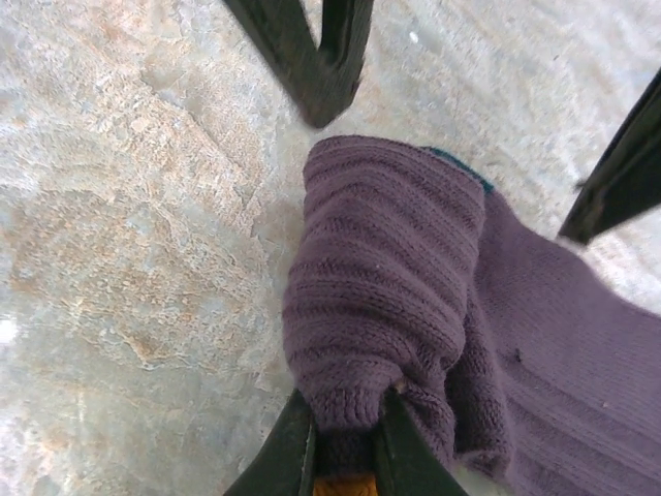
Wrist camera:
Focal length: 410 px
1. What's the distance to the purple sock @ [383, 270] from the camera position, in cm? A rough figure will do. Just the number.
9
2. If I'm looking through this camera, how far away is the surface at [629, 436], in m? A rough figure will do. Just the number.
0.12
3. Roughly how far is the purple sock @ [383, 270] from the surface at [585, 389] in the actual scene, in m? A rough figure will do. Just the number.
0.09
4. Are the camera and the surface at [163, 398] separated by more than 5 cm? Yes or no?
yes
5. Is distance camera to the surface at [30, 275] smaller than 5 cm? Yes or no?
no
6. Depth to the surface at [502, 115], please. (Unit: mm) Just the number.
181
